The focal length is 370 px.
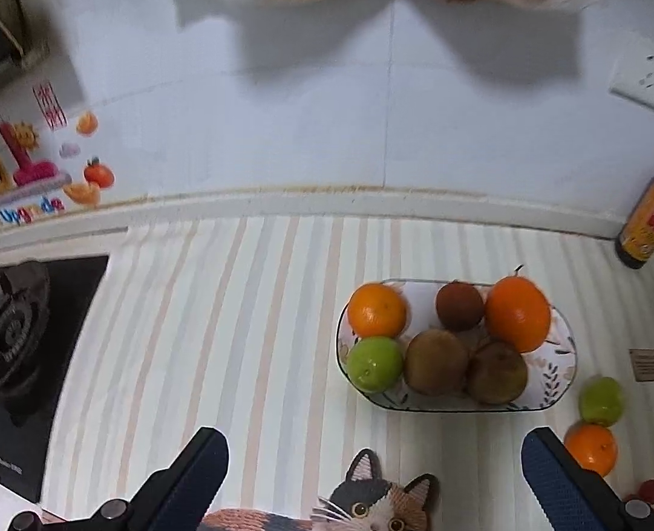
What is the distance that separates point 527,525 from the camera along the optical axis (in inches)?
10.15

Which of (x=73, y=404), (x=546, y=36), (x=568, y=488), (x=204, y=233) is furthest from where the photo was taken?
(x=204, y=233)

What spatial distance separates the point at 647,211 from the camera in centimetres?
37.7

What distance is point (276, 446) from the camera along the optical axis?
1.124ft

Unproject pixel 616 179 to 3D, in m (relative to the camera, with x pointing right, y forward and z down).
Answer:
(0.407, 0.407, -0.145)

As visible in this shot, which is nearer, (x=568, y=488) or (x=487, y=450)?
(x=568, y=488)

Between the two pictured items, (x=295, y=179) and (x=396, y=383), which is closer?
(x=396, y=383)

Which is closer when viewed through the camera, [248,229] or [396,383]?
[396,383]

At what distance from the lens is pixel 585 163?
403 millimetres

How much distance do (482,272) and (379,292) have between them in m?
0.17

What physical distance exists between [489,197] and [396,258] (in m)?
0.16

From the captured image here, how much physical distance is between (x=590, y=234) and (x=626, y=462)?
35.8cm

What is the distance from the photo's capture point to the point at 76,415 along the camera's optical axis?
0.37 metres

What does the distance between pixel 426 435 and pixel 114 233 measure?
1.891 ft

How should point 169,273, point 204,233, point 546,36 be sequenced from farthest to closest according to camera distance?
1. point 204,233
2. point 169,273
3. point 546,36

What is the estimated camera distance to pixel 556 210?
47.0 cm

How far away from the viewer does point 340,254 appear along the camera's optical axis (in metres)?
0.49

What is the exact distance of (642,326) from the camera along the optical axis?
380mm

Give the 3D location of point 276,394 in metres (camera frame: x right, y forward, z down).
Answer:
(-0.056, 0.378, 0.135)

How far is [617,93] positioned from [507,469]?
0.46 metres

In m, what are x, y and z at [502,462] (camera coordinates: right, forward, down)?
(0.175, 0.305, 0.196)

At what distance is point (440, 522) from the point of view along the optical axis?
0.28 m

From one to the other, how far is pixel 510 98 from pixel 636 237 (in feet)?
0.95
